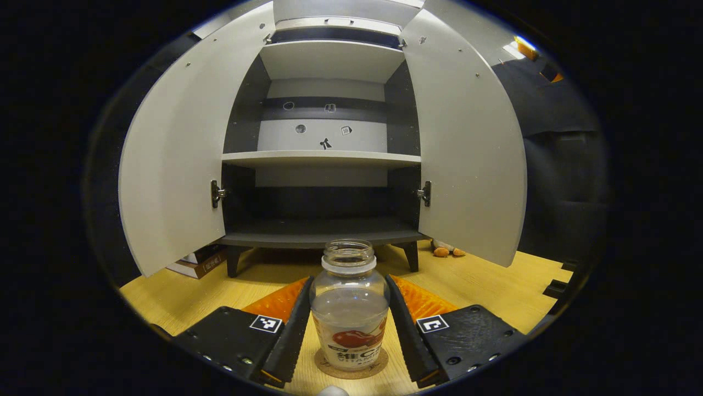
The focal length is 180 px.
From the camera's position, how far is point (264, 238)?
353 millimetres

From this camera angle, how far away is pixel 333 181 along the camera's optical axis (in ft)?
1.98

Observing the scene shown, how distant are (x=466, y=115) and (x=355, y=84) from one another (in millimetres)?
540

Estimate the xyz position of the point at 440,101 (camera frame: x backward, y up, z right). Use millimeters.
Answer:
(-285, 238, 180)

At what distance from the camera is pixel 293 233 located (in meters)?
0.41

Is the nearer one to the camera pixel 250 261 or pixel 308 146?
pixel 250 261

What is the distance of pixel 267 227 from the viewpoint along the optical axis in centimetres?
44.4

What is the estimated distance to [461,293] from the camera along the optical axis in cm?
29.6

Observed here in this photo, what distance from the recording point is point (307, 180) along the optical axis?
58.1cm

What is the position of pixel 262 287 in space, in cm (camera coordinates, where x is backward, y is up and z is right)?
(-33.1, -23.0, -21.9)

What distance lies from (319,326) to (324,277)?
0.169 ft

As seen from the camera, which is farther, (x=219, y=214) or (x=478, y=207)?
(x=219, y=214)

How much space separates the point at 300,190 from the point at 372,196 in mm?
253

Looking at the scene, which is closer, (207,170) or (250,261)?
(207,170)

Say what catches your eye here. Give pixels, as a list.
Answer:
- grey cabinet (324, 160)
- round cork coaster (325, 367)
- flat box (197, 258)

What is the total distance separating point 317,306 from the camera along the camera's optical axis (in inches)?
4.08

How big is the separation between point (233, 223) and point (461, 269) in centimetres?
62.6

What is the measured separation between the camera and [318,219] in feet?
1.85
